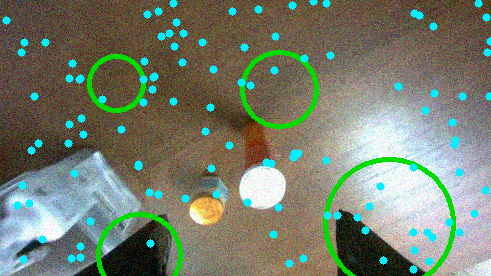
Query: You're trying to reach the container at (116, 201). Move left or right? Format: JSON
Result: {"estimate": "left"}
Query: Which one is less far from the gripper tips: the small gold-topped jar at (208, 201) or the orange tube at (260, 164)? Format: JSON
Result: {"estimate": "orange tube"}
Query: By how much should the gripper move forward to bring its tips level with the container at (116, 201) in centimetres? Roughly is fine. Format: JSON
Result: {"estimate_cm": 16}
